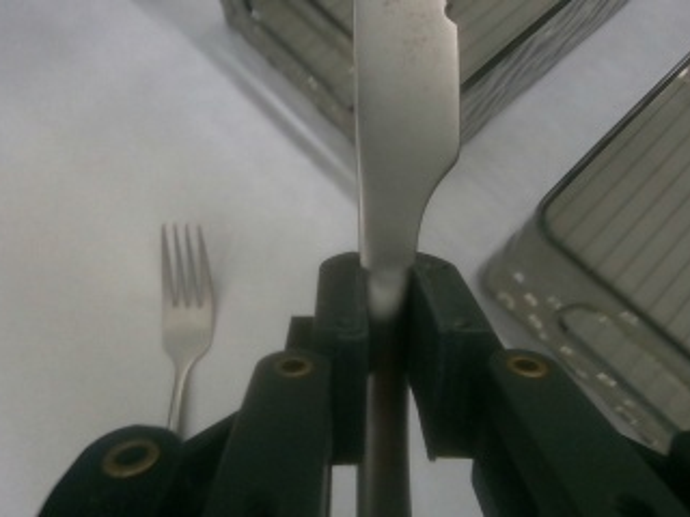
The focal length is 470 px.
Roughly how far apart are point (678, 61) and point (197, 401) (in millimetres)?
317

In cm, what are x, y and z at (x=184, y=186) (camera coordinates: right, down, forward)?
(-8.2, -3.7, 23.8)

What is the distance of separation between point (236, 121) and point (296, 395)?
8.39 inches

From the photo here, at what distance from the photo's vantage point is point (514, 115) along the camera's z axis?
25.3cm

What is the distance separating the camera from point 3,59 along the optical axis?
256 mm

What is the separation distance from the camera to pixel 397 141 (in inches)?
3.73

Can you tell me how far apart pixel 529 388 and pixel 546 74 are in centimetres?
24.5

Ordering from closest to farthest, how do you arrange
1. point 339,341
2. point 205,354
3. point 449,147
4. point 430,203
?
point 339,341 → point 449,147 → point 205,354 → point 430,203

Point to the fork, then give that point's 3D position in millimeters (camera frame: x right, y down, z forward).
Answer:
[186, 291], at (-76, 16, 223)

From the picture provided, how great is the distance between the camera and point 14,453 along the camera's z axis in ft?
0.658

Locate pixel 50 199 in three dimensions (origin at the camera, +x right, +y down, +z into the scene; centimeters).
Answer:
(-14.9, -3.0, 23.4)

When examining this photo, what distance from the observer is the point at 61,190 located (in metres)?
0.235

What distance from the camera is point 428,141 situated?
95mm

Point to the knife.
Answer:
[404,130]

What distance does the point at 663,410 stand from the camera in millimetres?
180

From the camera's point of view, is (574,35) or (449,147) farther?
(574,35)

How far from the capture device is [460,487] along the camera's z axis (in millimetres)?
202

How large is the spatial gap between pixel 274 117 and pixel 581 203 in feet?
0.542

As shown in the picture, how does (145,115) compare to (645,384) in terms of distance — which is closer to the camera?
(645,384)
